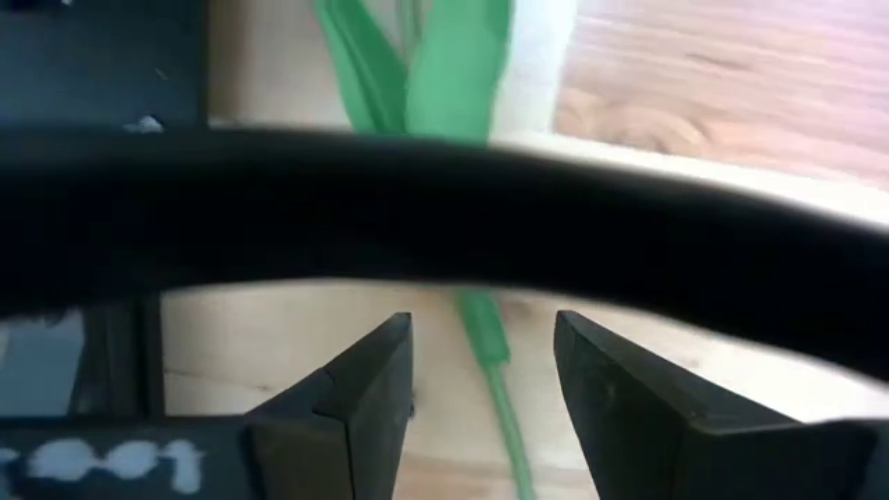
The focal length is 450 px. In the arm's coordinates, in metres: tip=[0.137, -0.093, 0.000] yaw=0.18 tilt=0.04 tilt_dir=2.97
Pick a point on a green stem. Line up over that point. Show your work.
Green stem: pixel (486, 353)
Where the gripper would land: (486, 302)
Offset right in the image ≈ 0.000 m
Offset up in the image ≈ -0.016 m
Image right, in the arm's axes = (cos(yaw), sin(yaw)) = (cos(0.18), sin(0.18)) = (0.984, 0.179)
Image up, in the arm's axes = (-sin(yaw), cos(yaw)) = (-0.179, 0.984)
Move = offset right × image right + offset up × image up = 0.000 × (0.984, 0.179) + (-0.016) × (-0.179, 0.984) = (0.003, -0.016) m
New position = tip + move = (0.137, -0.093) + (0.003, -0.016) = (0.140, -0.109) m
Length of the move = √(0.003² + (-0.016)²) = 0.016 m
Lined up to begin with (within 0.02 m)? 0.016 < 0.02, so yes
